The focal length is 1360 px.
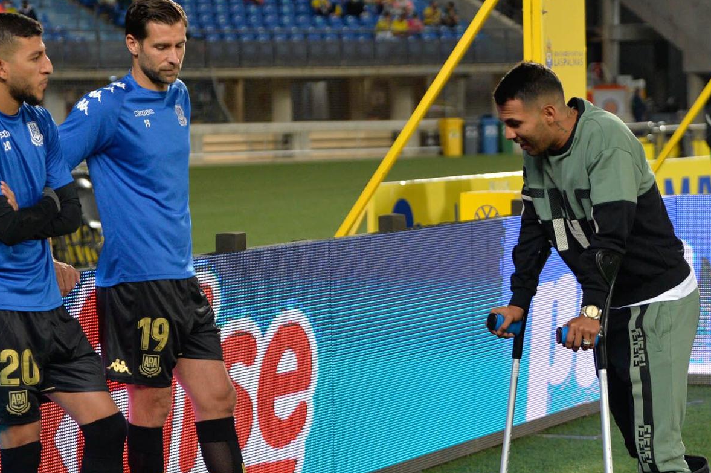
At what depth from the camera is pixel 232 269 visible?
19.2ft

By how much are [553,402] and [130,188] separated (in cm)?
365

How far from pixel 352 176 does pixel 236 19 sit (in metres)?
8.76

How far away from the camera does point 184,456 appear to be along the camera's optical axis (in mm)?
5682

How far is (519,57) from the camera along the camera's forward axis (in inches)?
1302

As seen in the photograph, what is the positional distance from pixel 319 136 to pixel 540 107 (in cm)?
2854

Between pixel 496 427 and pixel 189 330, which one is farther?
pixel 496 427

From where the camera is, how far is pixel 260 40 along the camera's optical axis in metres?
32.0

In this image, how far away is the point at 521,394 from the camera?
748cm

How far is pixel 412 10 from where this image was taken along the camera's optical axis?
119ft

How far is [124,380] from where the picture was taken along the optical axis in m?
5.00

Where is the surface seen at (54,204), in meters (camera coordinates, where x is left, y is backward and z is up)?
(0.95, -4.38, 0.10)

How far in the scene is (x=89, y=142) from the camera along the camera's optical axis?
15.9 feet

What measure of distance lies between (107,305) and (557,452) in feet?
9.98

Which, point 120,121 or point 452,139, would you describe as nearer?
point 120,121

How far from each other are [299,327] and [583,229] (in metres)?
1.98

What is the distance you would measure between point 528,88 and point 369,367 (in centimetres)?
248

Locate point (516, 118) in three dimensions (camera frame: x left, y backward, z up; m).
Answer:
(-0.52, -4.37, 0.38)

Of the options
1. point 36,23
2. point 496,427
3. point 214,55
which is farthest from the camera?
point 214,55

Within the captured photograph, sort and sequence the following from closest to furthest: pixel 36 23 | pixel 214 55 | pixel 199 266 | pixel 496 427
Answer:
pixel 36 23, pixel 199 266, pixel 496 427, pixel 214 55

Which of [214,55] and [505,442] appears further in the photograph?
[214,55]

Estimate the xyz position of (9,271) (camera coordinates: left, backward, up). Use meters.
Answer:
(1.10, -4.39, -0.11)

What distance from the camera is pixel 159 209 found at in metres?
4.99
